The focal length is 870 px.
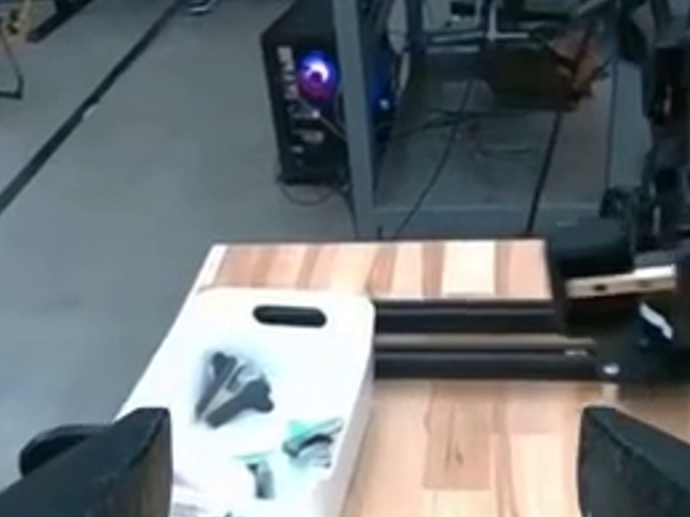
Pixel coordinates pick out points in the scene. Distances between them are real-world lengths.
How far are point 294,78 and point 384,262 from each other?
5.665ft

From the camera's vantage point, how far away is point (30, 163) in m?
3.04

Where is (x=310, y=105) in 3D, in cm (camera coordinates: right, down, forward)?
(-10.0, -42.7, 243.8)

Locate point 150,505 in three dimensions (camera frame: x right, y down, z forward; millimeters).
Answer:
(-21, 27, 92)

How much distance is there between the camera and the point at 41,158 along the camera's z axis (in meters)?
3.08

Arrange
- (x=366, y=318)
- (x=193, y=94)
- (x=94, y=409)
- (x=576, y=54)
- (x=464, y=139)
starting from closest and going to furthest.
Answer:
1. (x=366, y=318)
2. (x=94, y=409)
3. (x=576, y=54)
4. (x=464, y=139)
5. (x=193, y=94)

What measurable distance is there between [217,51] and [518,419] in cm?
336.9

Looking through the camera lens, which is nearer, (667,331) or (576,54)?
(667,331)

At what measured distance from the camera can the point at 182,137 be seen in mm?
3084

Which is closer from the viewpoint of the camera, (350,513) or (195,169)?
(350,513)

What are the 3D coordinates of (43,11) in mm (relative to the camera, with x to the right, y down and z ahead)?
(-1549, -1264, 4401)

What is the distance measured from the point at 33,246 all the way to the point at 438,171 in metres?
1.23

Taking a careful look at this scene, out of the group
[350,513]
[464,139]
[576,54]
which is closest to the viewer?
[350,513]

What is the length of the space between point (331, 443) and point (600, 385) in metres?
0.20

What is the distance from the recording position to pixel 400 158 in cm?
240.7

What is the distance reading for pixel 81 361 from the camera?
2068 mm

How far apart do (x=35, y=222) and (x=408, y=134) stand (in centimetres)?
118.9

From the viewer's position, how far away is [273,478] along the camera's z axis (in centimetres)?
56.8

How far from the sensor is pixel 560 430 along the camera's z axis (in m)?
0.59

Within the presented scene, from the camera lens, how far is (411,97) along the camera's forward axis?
2707 mm

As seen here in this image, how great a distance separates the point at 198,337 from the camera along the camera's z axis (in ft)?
2.04

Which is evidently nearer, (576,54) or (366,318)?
(366,318)

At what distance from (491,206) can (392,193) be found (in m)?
0.26
